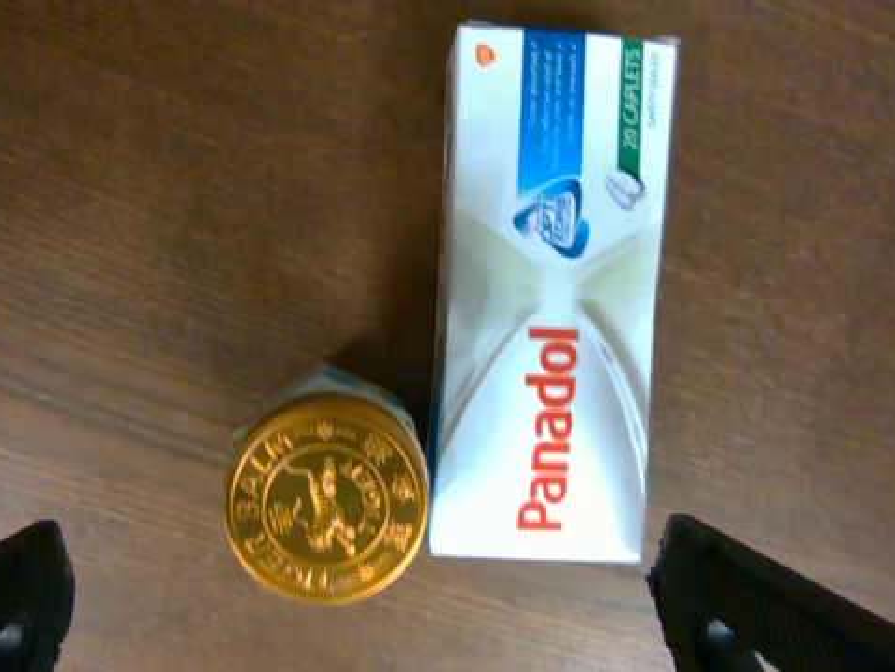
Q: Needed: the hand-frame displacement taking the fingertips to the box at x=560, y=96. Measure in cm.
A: Right by 4.3 centimetres, up by 6.1 centimetres, forward by 7.3 centimetres.
